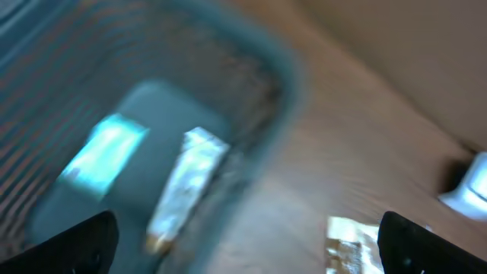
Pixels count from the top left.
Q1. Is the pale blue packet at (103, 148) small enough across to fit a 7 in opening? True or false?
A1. true

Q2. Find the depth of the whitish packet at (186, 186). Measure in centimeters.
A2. about 45.3 cm

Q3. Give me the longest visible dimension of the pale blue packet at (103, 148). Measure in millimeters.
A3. about 153 mm

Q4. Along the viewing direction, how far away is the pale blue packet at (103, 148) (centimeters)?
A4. about 44.6 cm

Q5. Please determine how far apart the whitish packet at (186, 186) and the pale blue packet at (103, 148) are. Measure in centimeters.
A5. about 16.7 cm

